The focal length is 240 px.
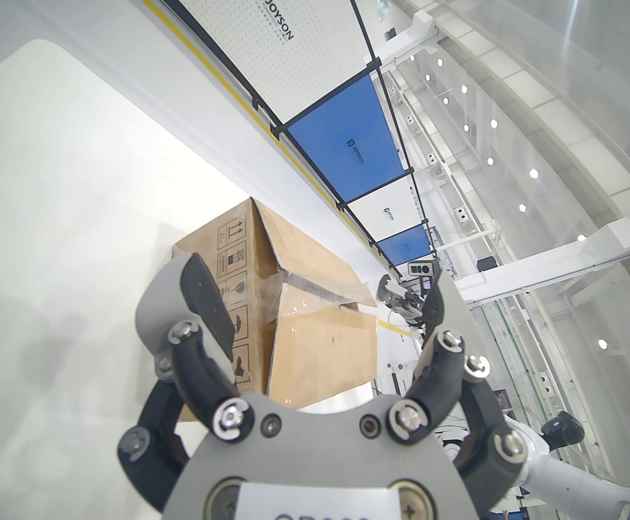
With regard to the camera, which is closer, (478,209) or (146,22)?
(146,22)

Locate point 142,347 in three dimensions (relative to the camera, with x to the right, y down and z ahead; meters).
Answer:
(-0.213, 0.105, 0.272)

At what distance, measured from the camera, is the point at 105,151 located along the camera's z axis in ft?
1.000

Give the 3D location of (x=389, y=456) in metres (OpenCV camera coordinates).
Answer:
(0.016, 0.045, 0.052)

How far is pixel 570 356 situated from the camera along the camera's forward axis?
14.807 feet

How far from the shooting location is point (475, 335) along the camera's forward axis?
3.37 inches

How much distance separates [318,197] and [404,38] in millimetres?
5163

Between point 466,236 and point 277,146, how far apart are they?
5504 mm

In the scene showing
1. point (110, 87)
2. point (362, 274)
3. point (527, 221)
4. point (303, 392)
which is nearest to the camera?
point (303, 392)

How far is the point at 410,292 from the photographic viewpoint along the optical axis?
52.1cm

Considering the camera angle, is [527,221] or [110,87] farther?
[527,221]

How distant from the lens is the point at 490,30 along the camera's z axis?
173.48 inches

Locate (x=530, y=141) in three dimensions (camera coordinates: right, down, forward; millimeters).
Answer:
(4135, -2341, 4332)

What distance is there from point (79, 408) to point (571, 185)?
6.108 metres

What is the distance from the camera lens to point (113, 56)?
3.379ft

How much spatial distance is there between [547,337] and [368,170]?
5.791m

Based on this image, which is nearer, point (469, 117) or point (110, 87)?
point (110, 87)

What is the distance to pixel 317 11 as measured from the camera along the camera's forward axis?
1606 mm

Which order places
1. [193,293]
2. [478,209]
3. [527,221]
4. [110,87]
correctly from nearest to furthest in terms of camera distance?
[193,293]
[110,87]
[527,221]
[478,209]

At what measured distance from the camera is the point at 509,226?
5.413 m

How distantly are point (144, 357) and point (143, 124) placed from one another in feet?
1.203

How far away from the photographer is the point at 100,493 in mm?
191

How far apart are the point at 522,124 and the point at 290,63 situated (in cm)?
507.1
